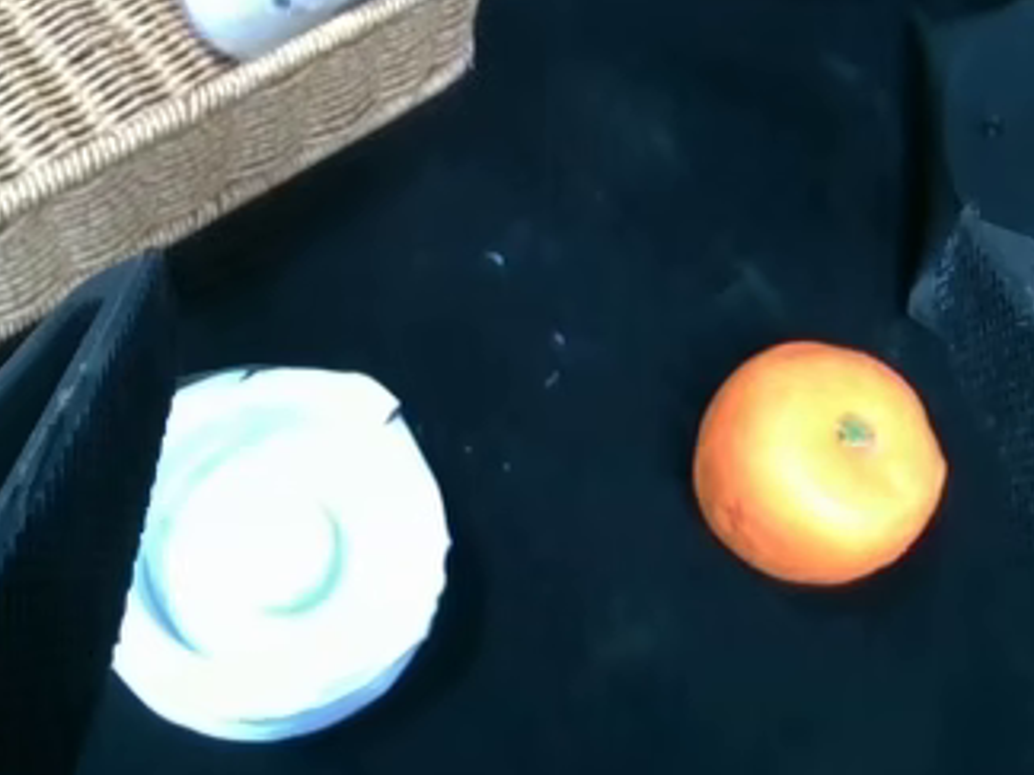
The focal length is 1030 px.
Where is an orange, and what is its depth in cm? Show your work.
Pixel: (818, 460)
Opposite edges: (715, 396), (919, 533)
Span in pixels = √((919 - 715)² + (533 - 396)²) = 246 px
True span ≈ 7.1 cm
Distance from the camera = focal length × true span / span in pixels = 1030 × 7.1 / 246 = 29.7 cm
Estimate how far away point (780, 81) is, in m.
0.436
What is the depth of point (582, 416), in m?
0.349
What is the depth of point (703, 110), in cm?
42.2
